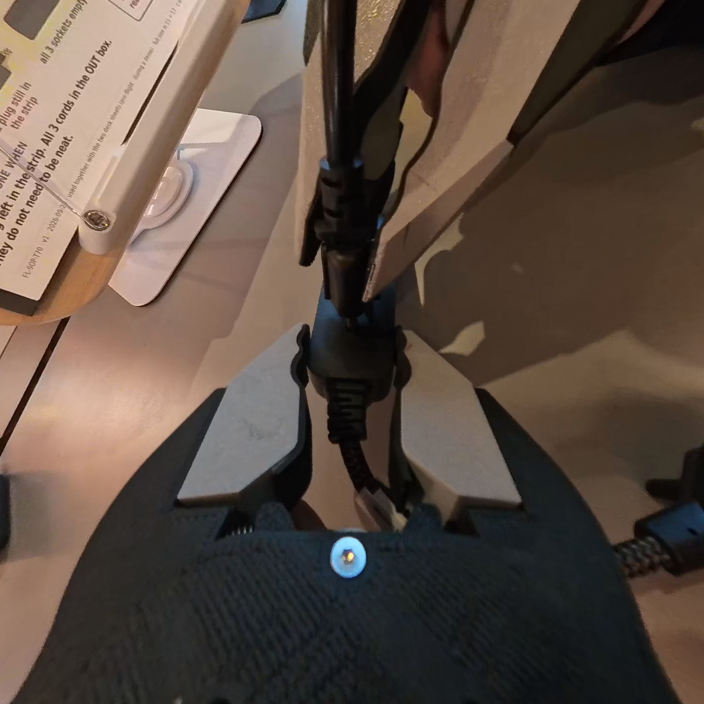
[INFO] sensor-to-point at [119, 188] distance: 0.18 metres
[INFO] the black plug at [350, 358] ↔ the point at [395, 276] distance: 0.04 metres
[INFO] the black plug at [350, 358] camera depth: 0.13 metres
